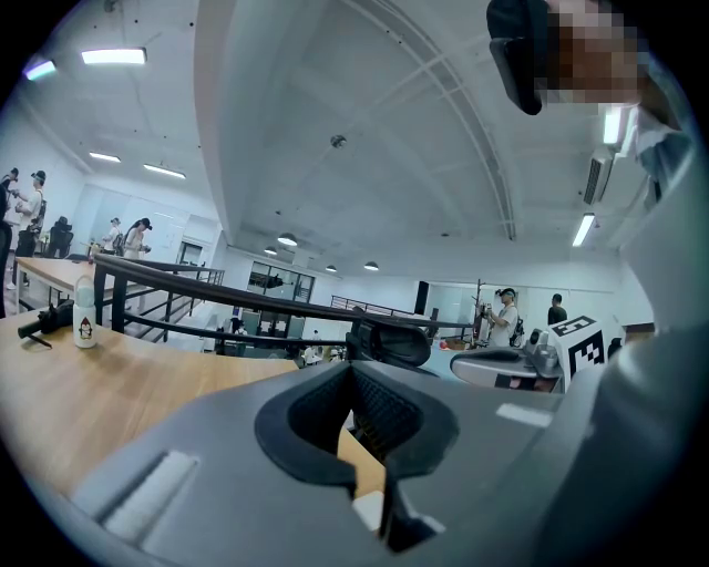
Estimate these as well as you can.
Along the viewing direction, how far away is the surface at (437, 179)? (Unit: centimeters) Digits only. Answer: 259.3
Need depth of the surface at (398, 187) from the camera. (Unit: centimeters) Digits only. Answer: 308.6
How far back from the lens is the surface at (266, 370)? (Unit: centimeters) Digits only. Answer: 57.2
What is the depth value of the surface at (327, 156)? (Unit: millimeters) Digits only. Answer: 2612
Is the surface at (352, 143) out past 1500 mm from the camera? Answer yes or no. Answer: yes
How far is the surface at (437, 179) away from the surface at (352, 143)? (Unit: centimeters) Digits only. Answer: 162.5
